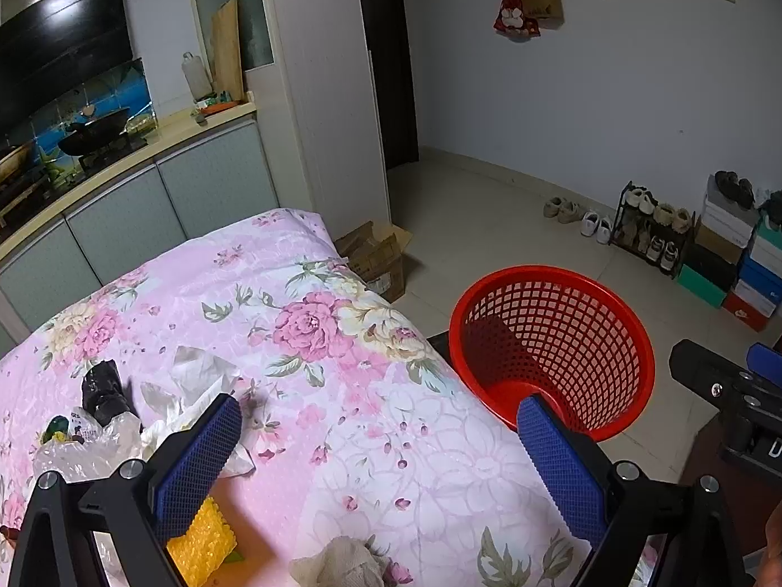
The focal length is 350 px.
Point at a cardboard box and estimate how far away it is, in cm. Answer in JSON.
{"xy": [376, 248], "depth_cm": 115.2}
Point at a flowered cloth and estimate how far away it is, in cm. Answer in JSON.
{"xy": [366, 438], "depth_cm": 21.9}
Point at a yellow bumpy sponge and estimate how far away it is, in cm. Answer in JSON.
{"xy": [198, 551], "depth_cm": 12.9}
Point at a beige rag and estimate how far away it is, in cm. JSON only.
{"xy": [342, 584], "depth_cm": 11.9}
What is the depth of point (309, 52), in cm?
78.0
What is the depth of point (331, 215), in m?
1.142
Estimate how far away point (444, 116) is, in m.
2.082
